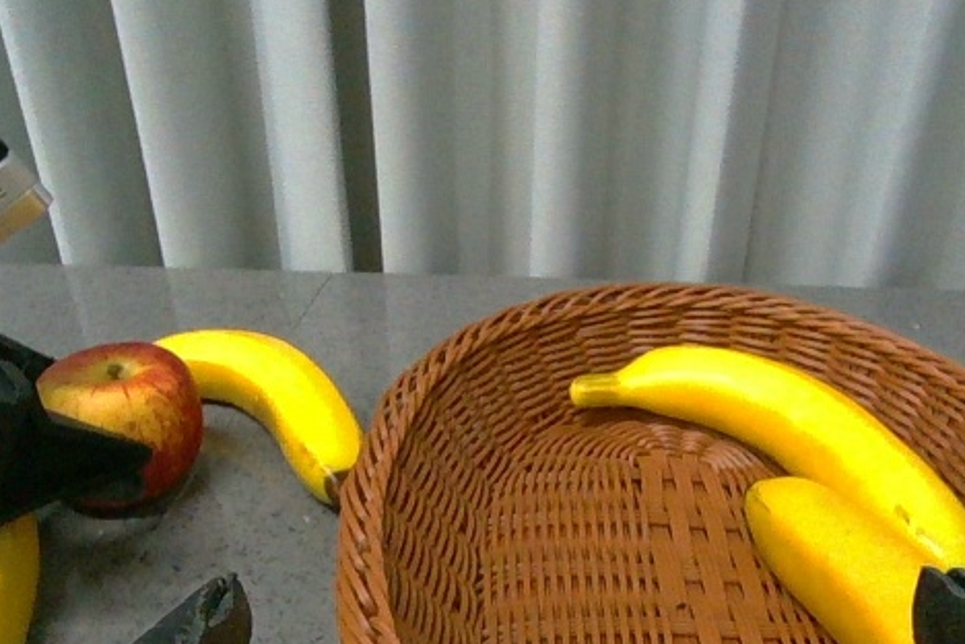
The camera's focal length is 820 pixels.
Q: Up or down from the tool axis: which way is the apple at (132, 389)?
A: You'd move down.
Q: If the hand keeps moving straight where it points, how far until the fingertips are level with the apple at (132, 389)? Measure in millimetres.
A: Around 231mm forward.
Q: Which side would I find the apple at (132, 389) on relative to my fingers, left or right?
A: Left, judging by the image.
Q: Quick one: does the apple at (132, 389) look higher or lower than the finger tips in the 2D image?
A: In the 2D image, the apple at (132, 389) appears higher than the finger tips.
